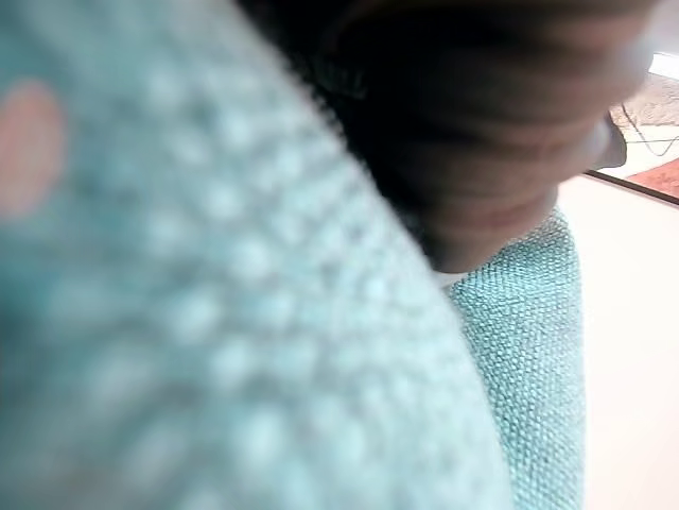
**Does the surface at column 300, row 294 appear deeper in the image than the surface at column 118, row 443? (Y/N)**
Y.

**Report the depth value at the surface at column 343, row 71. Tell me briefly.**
The depth is 6.2 cm.

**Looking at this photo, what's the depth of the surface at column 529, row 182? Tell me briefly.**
Estimated at 7.3 cm.

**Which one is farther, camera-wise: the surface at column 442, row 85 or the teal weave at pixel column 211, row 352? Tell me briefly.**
The teal weave at pixel column 211, row 352, it's more distant.

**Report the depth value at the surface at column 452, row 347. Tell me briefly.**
Maybe 8.9 cm.

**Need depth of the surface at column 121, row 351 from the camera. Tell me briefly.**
About 9.5 cm.

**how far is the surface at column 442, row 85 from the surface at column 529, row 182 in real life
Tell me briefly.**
About 3.0 cm.

